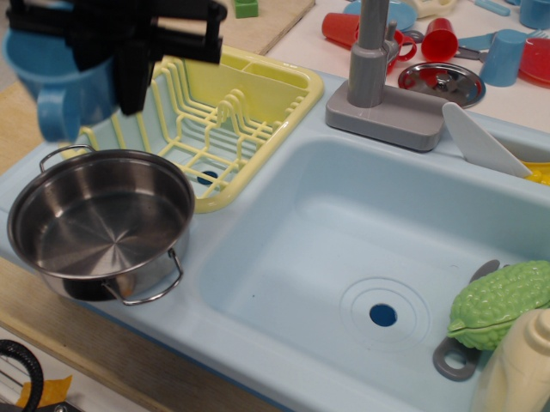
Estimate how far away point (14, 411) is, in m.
0.26
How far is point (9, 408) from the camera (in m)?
0.26
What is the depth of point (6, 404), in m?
0.26
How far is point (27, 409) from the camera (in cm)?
25.7
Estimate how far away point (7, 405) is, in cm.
25.8
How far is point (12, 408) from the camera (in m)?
0.26
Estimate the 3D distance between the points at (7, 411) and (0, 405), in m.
0.005
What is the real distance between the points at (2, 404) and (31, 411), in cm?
1.6
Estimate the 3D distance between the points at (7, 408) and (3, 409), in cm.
0.2
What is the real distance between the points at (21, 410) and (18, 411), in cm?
0.1
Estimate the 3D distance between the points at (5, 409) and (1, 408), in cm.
0.2
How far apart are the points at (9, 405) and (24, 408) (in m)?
0.008
